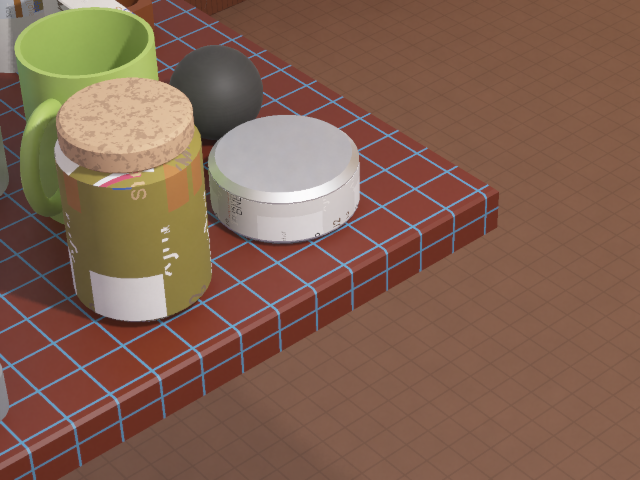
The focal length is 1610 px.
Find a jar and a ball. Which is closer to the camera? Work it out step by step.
Jar: pixel (133, 199), depth ≈ 78.9 cm
Ball: pixel (219, 88), depth ≈ 93.9 cm
Compare the depths: 78.9 < 93.9
Answer: jar
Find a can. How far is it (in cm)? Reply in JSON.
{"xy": [284, 179], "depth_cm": 88.3}
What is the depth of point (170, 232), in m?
0.809
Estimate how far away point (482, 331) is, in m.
1.852
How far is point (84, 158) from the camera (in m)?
0.783
